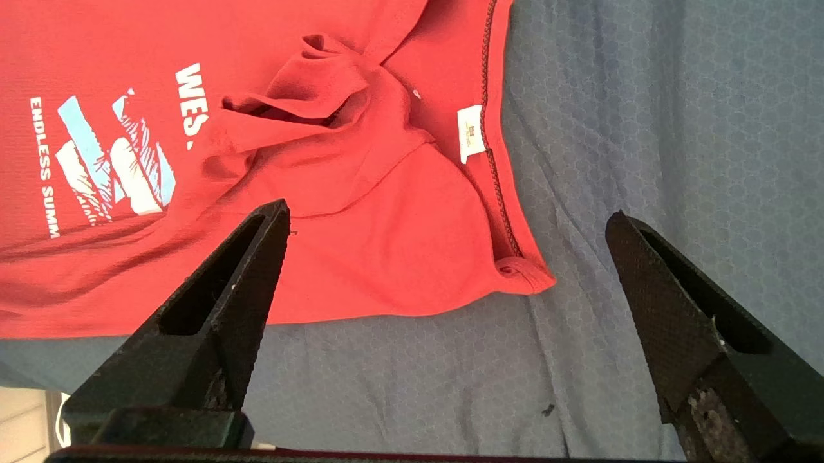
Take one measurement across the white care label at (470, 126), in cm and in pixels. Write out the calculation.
Physical span: about 2.5 cm
Edge pixels: (468, 107), (473, 153)
Apparent span = sqrt((473 - 468)^2 + (153 - 107)^2) = 46 px
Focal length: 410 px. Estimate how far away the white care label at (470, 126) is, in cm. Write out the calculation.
Distance from the camera = focal length * physical span / apparent span = 410 * 2.5 / 46 = 22.3 cm
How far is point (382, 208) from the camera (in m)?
0.25
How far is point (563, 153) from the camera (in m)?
0.22
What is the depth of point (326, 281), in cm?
27.1
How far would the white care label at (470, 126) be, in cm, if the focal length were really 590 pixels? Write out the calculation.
Distance from the camera = focal length * physical span / apparent span = 590 * 2.5 / 46 = 32.1 cm
